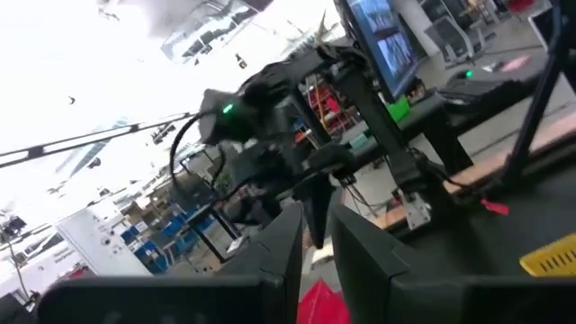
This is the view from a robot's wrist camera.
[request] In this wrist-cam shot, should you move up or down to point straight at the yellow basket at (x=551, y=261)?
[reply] down
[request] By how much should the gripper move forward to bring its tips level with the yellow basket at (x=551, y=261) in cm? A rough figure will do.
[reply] 20 cm
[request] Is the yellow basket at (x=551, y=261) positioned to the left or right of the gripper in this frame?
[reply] right
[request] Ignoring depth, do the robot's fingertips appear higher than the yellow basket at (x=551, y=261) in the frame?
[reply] yes
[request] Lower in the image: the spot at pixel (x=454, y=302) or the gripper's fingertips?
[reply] the spot at pixel (x=454, y=302)
